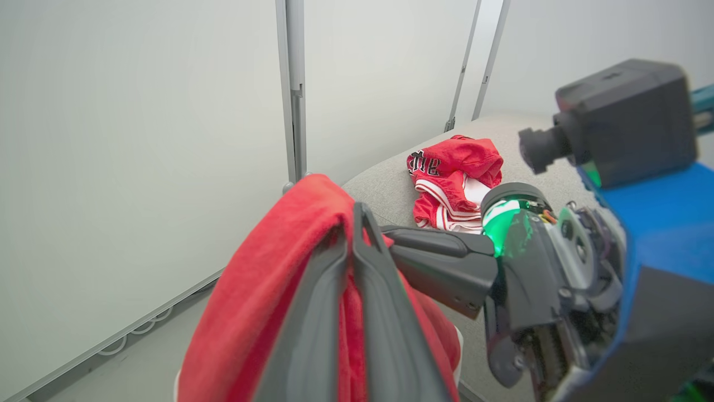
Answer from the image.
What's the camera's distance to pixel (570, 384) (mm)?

around 73 mm

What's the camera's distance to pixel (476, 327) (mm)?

around 400 mm

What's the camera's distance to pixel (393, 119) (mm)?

around 1088 mm

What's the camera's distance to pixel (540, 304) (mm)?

around 89 mm

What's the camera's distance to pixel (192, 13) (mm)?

around 453 mm

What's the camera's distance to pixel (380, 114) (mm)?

around 1003 mm

